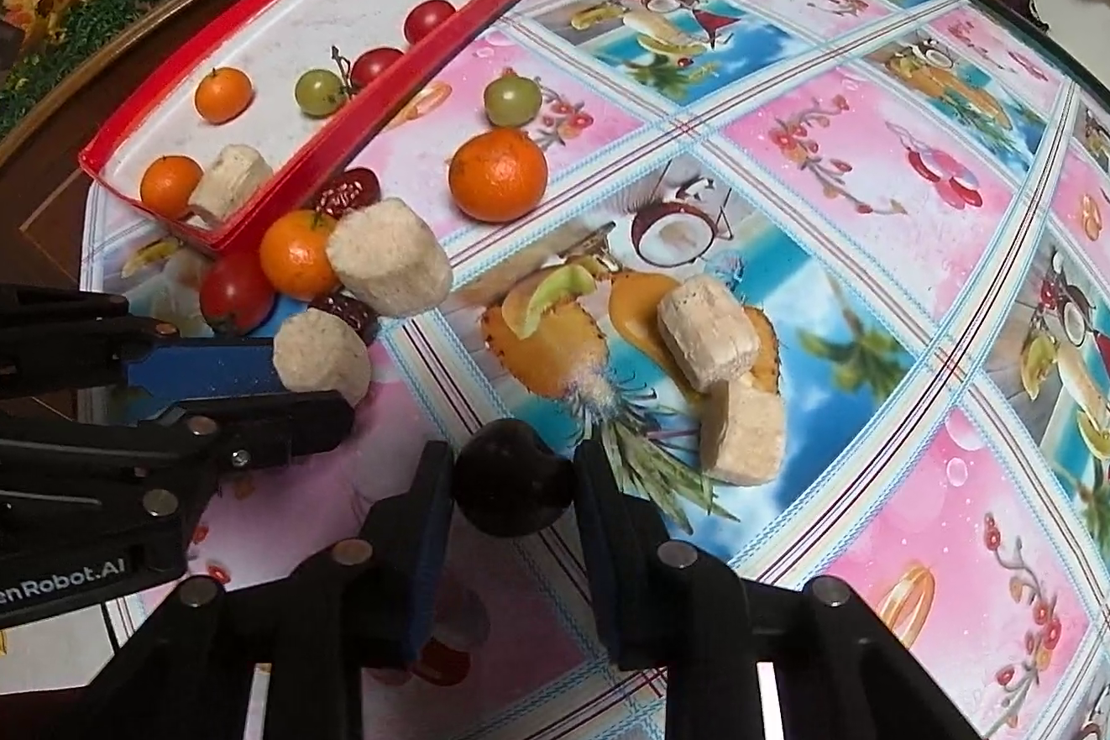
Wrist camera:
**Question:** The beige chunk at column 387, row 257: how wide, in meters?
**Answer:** around 0.033 meters

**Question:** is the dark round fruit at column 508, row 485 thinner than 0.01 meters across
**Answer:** nope

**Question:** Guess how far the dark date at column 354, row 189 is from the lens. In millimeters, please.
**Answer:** around 194 millimeters

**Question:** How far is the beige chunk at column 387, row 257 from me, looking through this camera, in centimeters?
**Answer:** around 15.8 centimeters

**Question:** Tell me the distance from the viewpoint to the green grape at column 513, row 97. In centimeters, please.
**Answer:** around 20.6 centimeters

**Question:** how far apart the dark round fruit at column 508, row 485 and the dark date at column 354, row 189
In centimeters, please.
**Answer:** around 13.8 centimeters

